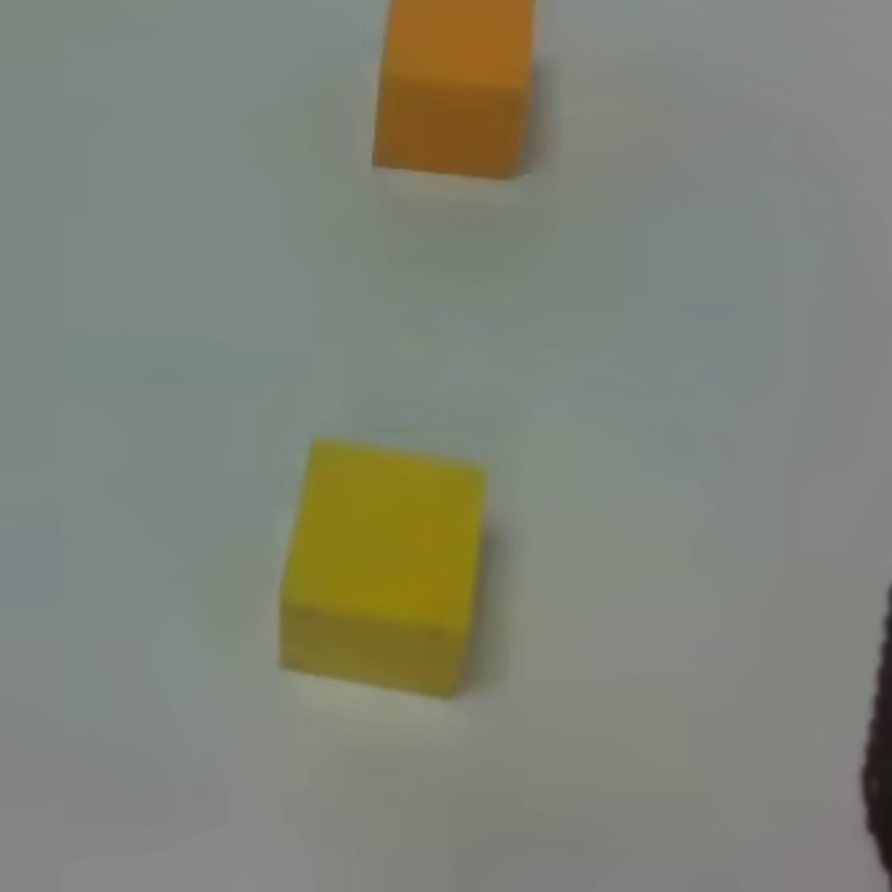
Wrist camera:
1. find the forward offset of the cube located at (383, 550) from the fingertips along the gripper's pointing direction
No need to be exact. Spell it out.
twenty centimetres
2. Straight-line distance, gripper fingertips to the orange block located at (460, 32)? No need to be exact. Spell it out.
thirty-four centimetres
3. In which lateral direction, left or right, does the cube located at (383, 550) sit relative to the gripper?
right
